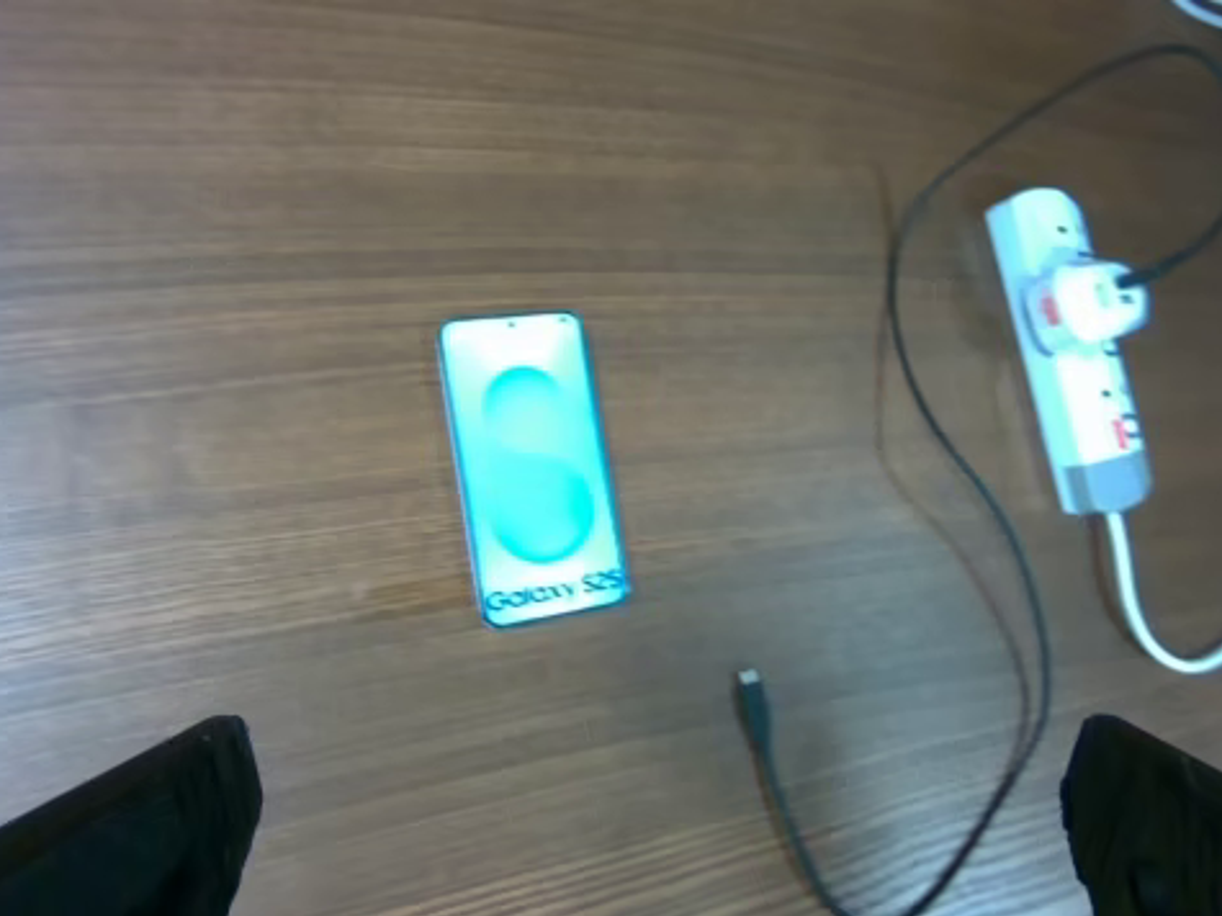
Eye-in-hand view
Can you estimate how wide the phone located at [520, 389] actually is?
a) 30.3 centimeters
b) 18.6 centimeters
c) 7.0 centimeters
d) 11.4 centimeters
c
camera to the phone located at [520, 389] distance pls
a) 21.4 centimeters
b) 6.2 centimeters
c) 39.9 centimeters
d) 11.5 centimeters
c
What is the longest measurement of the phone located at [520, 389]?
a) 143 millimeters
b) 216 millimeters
a
